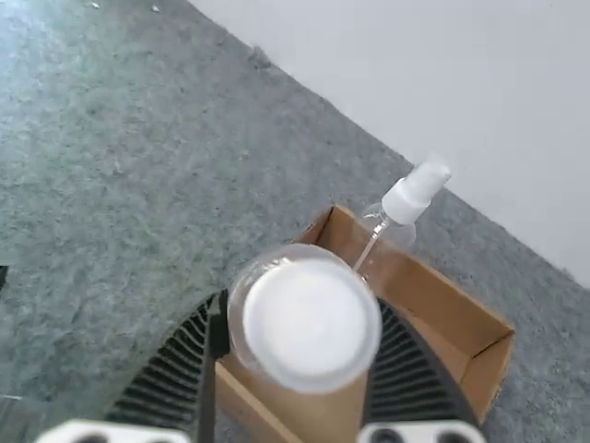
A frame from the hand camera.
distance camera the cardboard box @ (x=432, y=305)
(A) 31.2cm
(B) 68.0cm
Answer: A
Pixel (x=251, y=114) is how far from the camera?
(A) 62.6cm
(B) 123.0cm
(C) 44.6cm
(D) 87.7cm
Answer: C
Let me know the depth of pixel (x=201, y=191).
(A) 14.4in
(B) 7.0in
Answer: A
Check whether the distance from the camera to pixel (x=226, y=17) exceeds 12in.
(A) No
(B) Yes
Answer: B
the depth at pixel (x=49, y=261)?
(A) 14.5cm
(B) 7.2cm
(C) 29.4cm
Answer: C
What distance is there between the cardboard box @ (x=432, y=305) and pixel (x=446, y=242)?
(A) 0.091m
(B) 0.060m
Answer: A
